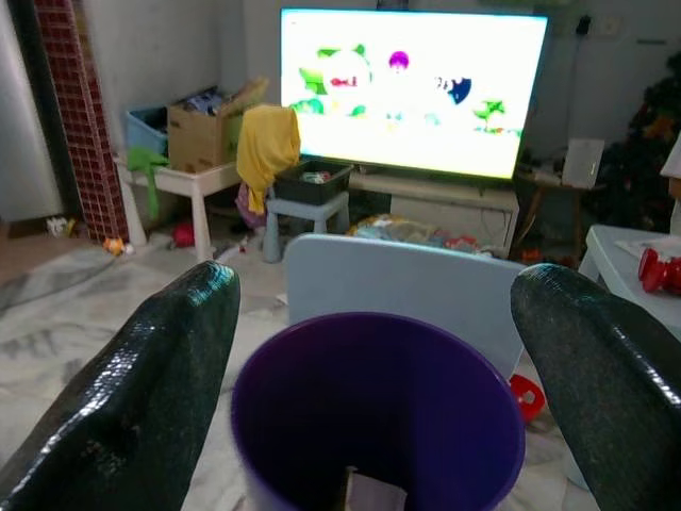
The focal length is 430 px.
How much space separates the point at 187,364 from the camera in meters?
0.070

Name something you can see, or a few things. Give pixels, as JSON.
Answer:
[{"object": "bin", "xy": [320, 405]}]

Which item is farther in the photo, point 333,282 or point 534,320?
point 333,282

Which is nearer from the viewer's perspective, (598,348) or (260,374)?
(598,348)

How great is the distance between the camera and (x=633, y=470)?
0.215 feet

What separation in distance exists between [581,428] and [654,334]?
0.071 feet

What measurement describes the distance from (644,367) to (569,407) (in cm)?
2.2

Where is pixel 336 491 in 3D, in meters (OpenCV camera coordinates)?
(-0.003, 0.317, 0.570)

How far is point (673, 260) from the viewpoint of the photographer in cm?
86.5

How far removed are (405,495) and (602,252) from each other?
82.9 cm

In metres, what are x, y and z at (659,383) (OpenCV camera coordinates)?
(0.044, 0.018, 0.059)

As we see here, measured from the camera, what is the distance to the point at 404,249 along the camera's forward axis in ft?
1.951

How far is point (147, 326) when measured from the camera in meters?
0.068

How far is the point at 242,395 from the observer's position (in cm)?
39.5

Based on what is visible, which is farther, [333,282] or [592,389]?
[333,282]

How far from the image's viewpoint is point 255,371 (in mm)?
428

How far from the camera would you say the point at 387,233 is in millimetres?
1513
